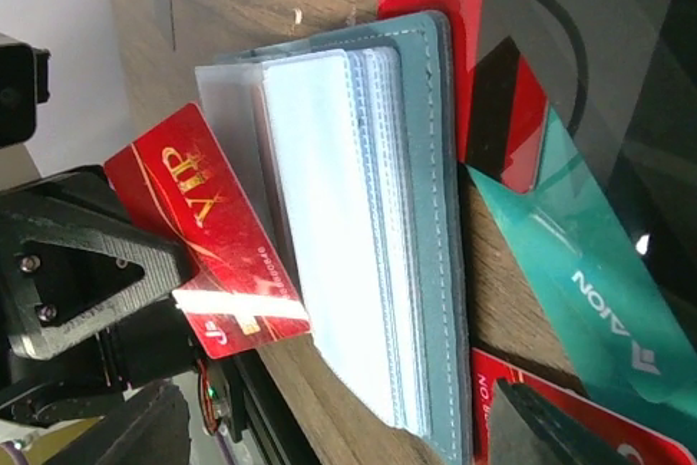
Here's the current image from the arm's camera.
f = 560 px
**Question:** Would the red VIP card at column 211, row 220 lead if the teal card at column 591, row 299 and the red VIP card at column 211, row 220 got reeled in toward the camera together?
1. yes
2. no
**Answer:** 2. no

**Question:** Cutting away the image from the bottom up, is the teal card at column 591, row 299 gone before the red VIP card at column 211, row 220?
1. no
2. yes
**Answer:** 2. yes

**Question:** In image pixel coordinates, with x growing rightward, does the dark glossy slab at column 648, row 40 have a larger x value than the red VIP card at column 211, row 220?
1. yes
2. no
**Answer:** 1. yes

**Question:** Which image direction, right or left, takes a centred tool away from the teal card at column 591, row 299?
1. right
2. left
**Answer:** 2. left

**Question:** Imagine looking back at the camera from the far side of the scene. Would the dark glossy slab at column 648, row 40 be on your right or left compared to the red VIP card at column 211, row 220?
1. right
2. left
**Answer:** 2. left

